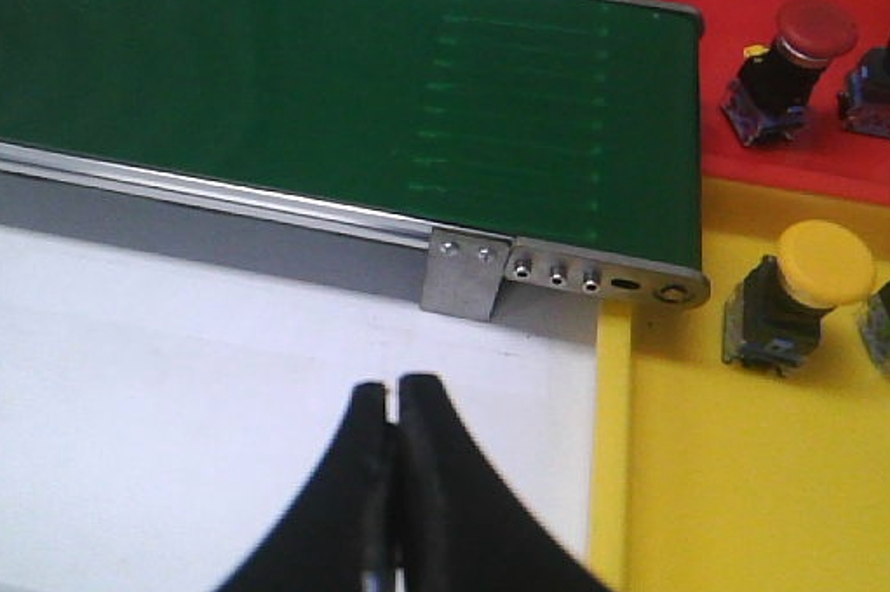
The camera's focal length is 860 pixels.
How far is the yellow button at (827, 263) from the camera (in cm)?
32.0
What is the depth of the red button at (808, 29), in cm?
39.1
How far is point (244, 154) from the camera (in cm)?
36.4
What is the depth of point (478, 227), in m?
0.350
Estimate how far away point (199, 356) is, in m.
0.388
